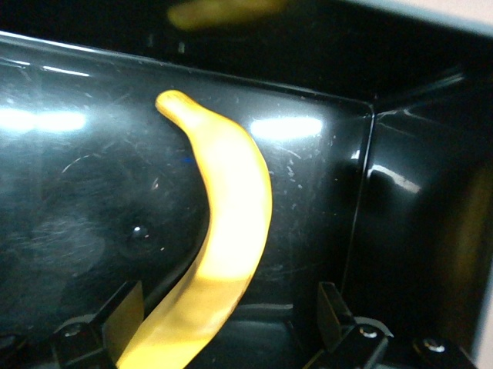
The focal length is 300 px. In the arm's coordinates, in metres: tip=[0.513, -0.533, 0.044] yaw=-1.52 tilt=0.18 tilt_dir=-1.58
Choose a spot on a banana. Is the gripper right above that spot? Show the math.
Banana: pixel (232, 207)
Where the gripper would land: (229, 298)
Error right in the image ~ 0.003 m
Error up in the image ~ 0.051 m
Image right, in the arm's axes = (cos(yaw), sin(yaw)) = (cos(-1.52), sin(-1.52)) = (0.051, -0.999)
Image up, in the arm's axes = (-sin(yaw), cos(yaw)) = (0.999, 0.051)
Move = error right * image right + error up * image up = 0.003 * (0.051, -0.999) + 0.051 * (0.999, 0.051) = (0.051, 0.000) m
Target = tip + move = (0.513, -0.533) + (0.051, 0.000) = (0.564, -0.533) m
Length of the move = sqrt(0.051**2 + 0.000**2) = 0.051 m
Lined up (within 0.02 m)? 0.051 >= 0.02, so no
